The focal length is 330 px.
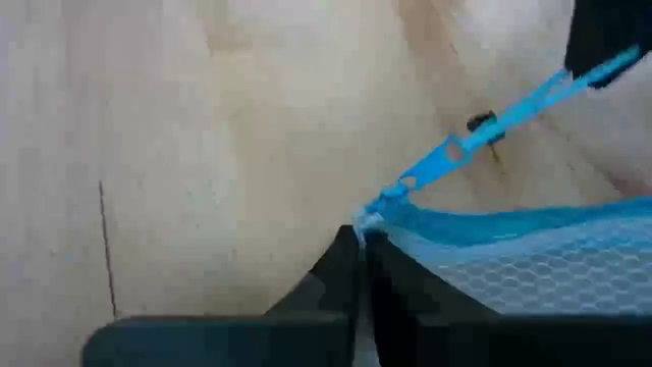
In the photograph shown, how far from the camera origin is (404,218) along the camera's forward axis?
0.116 meters

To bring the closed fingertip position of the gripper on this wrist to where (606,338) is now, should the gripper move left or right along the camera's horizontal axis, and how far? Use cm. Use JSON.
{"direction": "right", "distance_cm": 2.0}

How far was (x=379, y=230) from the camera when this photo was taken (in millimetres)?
111

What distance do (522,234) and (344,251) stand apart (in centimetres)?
8.0

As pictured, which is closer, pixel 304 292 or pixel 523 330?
pixel 523 330

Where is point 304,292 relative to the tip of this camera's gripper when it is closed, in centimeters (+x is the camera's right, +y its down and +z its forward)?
(-1.5, 0.2, -4.4)

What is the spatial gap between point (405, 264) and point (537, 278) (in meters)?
0.074

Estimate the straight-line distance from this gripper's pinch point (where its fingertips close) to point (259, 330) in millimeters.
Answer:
77

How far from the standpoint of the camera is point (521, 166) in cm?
13.8

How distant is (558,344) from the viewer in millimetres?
35

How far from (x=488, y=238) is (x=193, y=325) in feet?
0.383

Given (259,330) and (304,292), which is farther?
(304,292)

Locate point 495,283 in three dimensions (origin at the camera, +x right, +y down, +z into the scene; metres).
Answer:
(0.061, 0.035, 0.119)

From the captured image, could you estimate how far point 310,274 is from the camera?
7.4cm

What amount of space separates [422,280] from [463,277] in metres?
0.057

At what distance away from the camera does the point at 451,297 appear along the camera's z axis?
0.064 metres

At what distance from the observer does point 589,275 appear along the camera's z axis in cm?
12.5

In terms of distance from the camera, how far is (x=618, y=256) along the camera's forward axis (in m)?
0.126

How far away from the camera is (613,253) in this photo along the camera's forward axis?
4.97 inches

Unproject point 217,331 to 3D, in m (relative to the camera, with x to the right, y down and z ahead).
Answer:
(-0.012, 0.015, 0.034)

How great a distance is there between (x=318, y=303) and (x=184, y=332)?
0.031m

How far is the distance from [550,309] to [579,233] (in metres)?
0.032

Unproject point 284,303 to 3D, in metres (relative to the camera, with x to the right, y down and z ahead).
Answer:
(-0.008, 0.022, 0.062)
